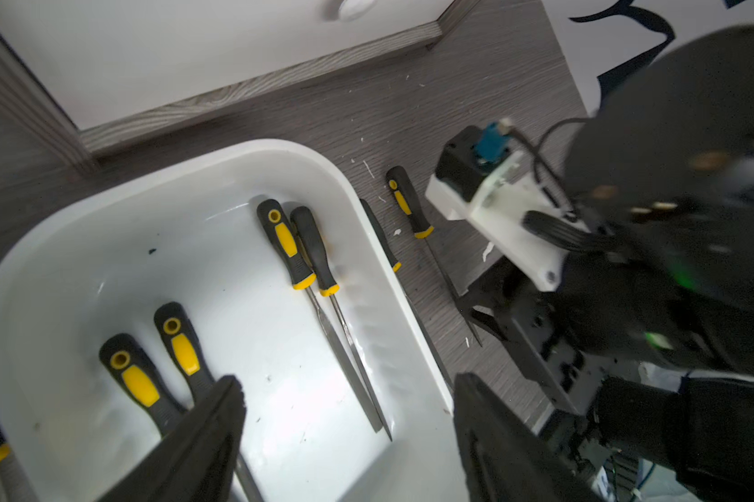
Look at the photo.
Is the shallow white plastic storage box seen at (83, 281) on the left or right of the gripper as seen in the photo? Left
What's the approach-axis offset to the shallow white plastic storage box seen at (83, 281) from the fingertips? 2.5 inches
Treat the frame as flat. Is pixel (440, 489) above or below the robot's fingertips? Below
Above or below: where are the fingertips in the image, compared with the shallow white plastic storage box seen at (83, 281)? Below
